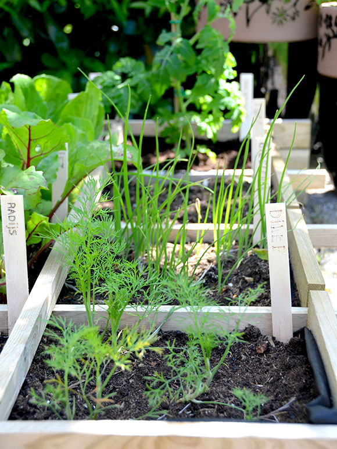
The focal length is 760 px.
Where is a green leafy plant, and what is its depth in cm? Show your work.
Pixel: (196, 347)
Edge pixels: (172, 401), (210, 302)
Size in the image = √((210 - 172)² + (401 - 302)²) = 106 px
Actual size ≈ 11.5 cm
Depth = focal length · actual size / size in the image = 760 · 11.5 / 106 = 82.5 cm
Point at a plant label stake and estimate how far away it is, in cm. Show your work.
Pixel: (278, 271)
Edge pixels: (275, 203), (283, 341)
Size in the image = √((283 - 275)² + (341 - 203)²) = 138 px
Actual size ≈ 16.0 cm
Depth = focal length · actual size / size in the image = 760 · 16.0 / 138 = 88.1 cm
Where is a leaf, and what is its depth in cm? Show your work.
Pixel: (93, 160)
Edge pixels: (69, 169), (132, 146)
Size in the image = √((132 - 69)² + (169 - 146)²) = 67 px
Actual size ≈ 9.4 cm
Depth = focal length · actual size / size in the image = 760 · 9.4 / 67 = 106.6 cm
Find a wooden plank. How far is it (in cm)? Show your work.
Pixel: (228, 136)
Edge pixels: (104, 127), (310, 134)
Size in the image = √((310 - 104)² + (134 - 127)²) = 206 px
Actual size ≈ 42.2 cm
Depth = focal length · actual size / size in the image = 760 · 42.2 / 206 = 155.7 cm
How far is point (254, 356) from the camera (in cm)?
87.2
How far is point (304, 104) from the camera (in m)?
1.71
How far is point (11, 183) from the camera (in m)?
0.93
